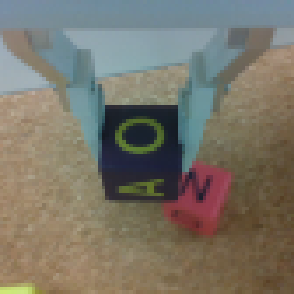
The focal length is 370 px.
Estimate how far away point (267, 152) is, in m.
0.276
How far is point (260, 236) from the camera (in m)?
0.244
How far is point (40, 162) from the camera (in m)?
0.291
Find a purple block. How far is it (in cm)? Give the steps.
Location: (141, 155)
Edges: (103, 152), (180, 152)
Apparent size = 180 - 103 = 77 px
True size: about 3.8 cm
Distance = focal length * true size / apparent size = 370 * 3.8 / 77 = 18.3 cm
